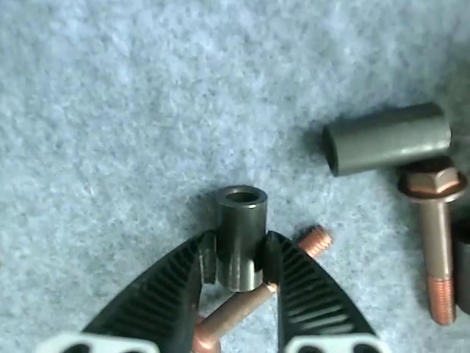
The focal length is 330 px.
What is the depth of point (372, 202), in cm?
12.4
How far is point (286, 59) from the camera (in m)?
0.106
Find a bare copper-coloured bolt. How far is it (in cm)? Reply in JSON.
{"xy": [240, 304], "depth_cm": 13.0}
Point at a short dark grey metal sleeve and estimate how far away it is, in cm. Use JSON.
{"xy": [242, 204], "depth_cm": 10.6}
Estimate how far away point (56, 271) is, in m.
0.133
